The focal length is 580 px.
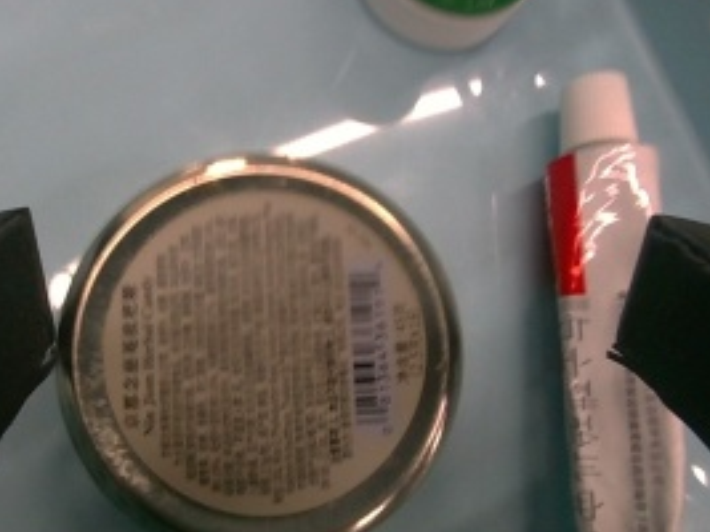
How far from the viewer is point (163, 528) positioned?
3.52 inches

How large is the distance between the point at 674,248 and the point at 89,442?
9.1 centimetres

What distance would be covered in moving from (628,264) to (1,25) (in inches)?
5.43

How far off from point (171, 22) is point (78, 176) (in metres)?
0.04

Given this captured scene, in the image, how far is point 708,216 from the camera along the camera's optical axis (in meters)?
0.15

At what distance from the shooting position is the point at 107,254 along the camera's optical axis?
0.299ft

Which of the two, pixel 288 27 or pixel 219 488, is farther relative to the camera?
pixel 288 27

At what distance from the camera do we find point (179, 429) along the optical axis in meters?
0.09

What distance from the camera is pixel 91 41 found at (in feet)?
0.40

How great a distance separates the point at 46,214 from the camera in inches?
4.45

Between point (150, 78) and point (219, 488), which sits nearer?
point (219, 488)

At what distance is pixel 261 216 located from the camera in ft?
0.32

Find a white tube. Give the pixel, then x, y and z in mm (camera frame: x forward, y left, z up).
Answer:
(602, 352), at (115, -47, -17)

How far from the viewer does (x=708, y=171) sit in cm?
14.7

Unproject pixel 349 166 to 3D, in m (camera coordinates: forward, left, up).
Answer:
(0.128, 0.002, 0.022)

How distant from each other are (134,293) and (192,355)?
0.045 ft

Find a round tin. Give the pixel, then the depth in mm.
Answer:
(256, 352), 94 mm

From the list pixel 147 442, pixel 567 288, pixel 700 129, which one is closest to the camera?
pixel 147 442

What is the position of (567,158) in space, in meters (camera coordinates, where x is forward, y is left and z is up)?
(0.124, -0.043, 0.022)
